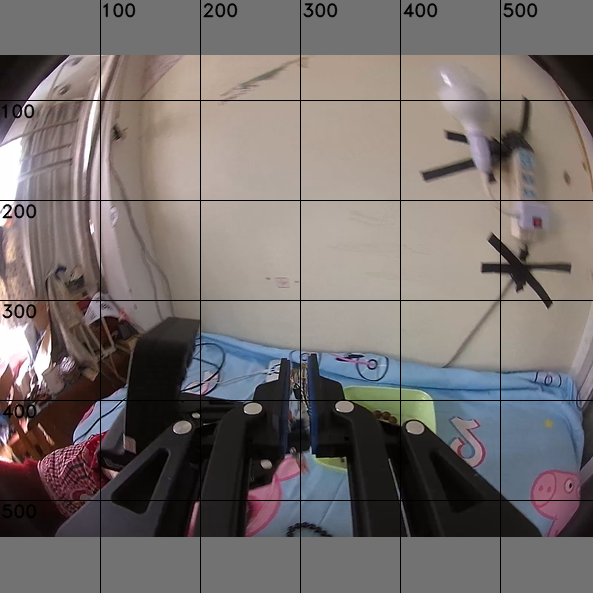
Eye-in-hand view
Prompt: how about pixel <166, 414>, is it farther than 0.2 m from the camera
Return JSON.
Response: {"result": false}

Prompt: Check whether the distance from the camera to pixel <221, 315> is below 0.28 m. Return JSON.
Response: {"result": false}

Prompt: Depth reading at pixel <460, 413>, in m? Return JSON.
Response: {"result_m": 0.308}

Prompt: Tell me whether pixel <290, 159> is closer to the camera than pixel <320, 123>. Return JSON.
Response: {"result": false}

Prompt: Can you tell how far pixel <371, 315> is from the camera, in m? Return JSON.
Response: {"result_m": 0.445}

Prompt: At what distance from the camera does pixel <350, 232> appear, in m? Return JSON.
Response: {"result_m": 0.402}

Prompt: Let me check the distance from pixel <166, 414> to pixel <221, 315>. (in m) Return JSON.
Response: {"result_m": 0.602}

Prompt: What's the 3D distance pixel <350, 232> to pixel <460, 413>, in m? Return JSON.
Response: {"result_m": 0.404}

